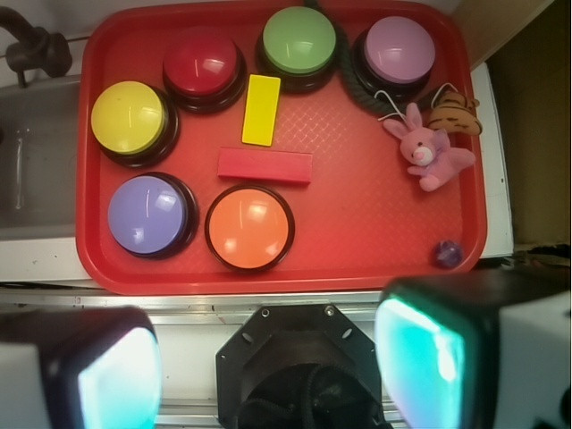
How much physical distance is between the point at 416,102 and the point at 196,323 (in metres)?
0.321

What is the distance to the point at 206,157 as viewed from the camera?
303 mm

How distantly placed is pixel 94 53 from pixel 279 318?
0.334m

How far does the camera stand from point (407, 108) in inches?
11.23

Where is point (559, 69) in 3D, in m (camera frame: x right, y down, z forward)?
(0.296, -0.154, 0.260)

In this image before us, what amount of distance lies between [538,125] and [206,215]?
0.375 metres

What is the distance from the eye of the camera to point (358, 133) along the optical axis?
308 mm

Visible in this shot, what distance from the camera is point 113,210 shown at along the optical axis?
0.270 meters

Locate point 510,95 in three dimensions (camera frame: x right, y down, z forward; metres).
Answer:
(0.277, -0.143, 0.315)

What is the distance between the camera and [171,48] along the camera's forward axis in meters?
0.283

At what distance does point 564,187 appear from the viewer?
0.276 meters

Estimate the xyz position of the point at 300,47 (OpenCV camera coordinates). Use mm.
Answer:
(28, -167, 281)

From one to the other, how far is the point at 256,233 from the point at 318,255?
72mm

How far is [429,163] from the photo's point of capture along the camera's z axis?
10.99 inches

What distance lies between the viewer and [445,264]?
28.7 centimetres

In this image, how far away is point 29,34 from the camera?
0.260 meters

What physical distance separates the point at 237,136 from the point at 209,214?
90mm

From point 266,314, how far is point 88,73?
0.307 m
